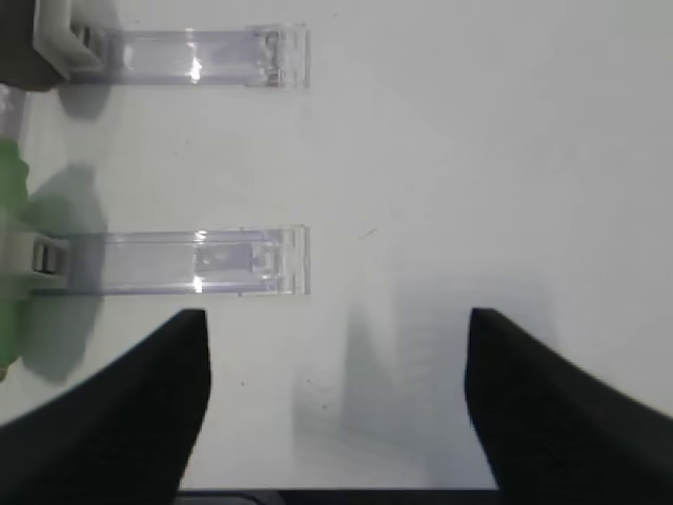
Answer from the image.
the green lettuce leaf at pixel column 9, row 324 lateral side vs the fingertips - Left
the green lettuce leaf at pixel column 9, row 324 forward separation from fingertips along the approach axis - 12 cm
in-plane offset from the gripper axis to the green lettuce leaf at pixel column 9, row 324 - Left by 16 cm, down by 7 cm
